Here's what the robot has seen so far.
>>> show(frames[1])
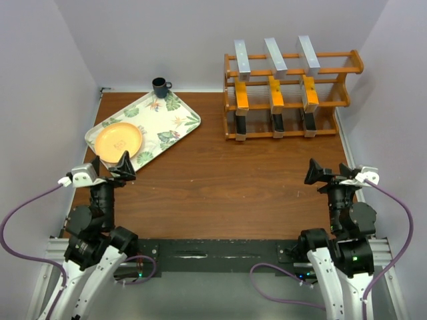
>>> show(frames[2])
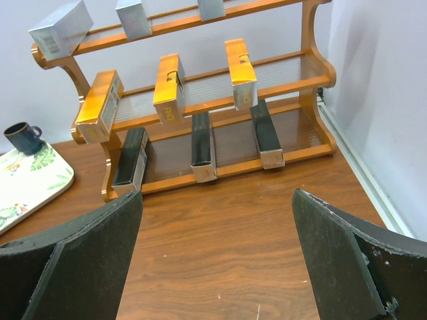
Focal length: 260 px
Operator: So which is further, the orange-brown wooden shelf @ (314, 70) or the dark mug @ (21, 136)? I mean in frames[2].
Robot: The dark mug.
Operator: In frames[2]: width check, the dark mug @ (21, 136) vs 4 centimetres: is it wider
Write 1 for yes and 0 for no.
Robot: 1
